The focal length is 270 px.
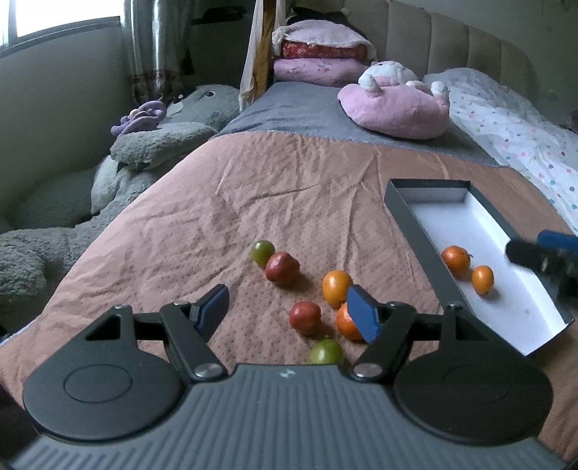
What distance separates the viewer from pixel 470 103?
945 millimetres

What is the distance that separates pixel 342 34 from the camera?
105.2 centimetres

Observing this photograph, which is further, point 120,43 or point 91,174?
point 120,43

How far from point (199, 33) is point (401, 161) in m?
1.74

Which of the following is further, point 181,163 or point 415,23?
point 415,23

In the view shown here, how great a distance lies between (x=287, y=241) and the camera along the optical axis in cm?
34.3

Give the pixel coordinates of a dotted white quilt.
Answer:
[523, 144]

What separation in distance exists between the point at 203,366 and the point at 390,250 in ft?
1.02

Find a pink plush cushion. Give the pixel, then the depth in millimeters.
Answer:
(397, 108), 593 millimeters

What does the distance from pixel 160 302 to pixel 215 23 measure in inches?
73.72

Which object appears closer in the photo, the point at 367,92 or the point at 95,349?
the point at 95,349

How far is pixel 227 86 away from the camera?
1.33m

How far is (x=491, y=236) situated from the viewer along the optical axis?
0.36 m

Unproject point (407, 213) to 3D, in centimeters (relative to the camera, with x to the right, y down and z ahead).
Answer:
(16.0, -1.8, 34.0)

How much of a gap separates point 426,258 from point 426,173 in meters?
0.27

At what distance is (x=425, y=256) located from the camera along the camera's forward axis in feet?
0.98

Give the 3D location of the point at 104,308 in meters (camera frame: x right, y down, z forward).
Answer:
(-0.194, 0.087, 0.225)

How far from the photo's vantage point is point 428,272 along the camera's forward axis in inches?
11.51

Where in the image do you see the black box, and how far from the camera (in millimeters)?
(415,231), 321 millimeters

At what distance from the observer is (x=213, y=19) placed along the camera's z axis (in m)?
1.34

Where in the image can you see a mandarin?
[345,323]
